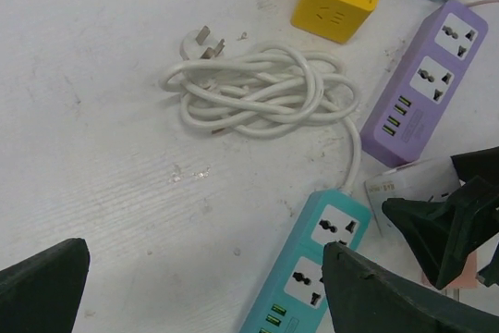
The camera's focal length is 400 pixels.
Reading the image line by line, starting at the top like a page of text, which of the yellow cube located at (x=338, y=2) or the purple power strip comes later?
[A] the purple power strip
[B] the yellow cube
-> A
Which half of the photo should I crop off to keep the purple power strip, right or left?
[A] right
[B] left
-> B
Taking horizontal pixel position as a number rising toward the right, does the purple power strip score lower than the yellow cube located at (x=338, y=2)?
[A] no
[B] yes
-> A
